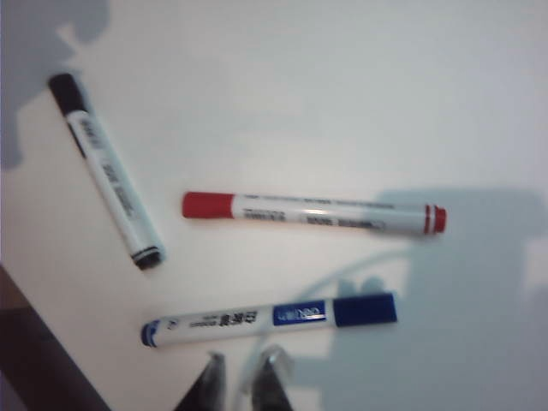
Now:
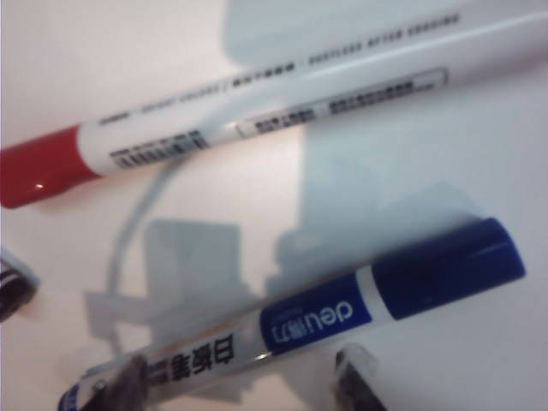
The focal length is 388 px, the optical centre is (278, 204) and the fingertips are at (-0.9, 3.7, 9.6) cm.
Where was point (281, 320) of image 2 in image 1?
[283, 309]
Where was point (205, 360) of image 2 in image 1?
[239, 319]
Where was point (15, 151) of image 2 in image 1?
[199, 195]
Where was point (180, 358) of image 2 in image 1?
[225, 315]
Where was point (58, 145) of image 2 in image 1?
[222, 199]
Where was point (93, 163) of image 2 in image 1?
[234, 211]
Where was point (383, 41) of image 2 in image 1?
[364, 205]
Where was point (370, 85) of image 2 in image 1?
[355, 219]
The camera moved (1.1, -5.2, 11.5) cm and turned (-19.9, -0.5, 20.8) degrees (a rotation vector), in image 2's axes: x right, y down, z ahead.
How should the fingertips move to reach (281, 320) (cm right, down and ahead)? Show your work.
Same point in image 1: (283, 309)
Lens distortion: small
With the camera's turn undone = (283, 309) rotated by (19.9, 0.5, -20.8) degrees = (298, 166)
Disparity in y = 166 - 320 = -154 px
Pixels from centre = 166 - 204 = -38 px
Depth = (focal length × move down - pixels from centre × move ahead) / disparity = (388 × (-5.2) - (-38) × 11.5) / (-154) = (-2017.6 - (-437)) / (-154) = -1580.6 / (-154) = 10.3 cm
Right of the camera = (x - centre x) × depth / focal length = (281 - 278) × 10.3 / 388 = 0.1 cm
Down from the camera = (y - centre y) × depth / focal length = (320 - 204) × 10.3 / 388 = 3.1 cm
Offset = (right, down, depth) - fingertips = (0.1, 3.1, 10.3) - (-0.9, 3.7, 9.6) = (1.0, -0.6, 0.7) cm
Would the fingertips close on that exact spot? maybe
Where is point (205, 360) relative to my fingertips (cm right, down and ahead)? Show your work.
Same point in image 1: (239, 319)
Lens distortion: small
With the camera's turn undone = (239, 319) rotated by (19.9, 0.5, -20.8) degrees = (262, 189)
Disparity in y = 189 - 360 = -171 px
Pixels from centre = 189 - 204 = -15 px
Depth = (focal length × move down - pixels from centre × move ahead) / disparity = (388 × (-5.2) - (-15) × 11.5) / (-171) = (-2017.6 - (-172.5)) / (-171) = -1845.1 / (-171) = 10.8 cm
Right of the camera = (x - centre x) × depth / focal length = (205 - 278) × 10.8 / 388 = -2.0 cm
Down from the camera = (y - centre y) × depth / focal length = (360 - 204) × 10.8 / 388 = 4.3 cm
Offset = (right, down, depth) - fingertips = (-2.0, 4.3, 10.8) - (-0.9, 3.7, 9.6) = (-1.1, 0.6, 1.2) cm
Would the fingertips close on that exact spot? maybe
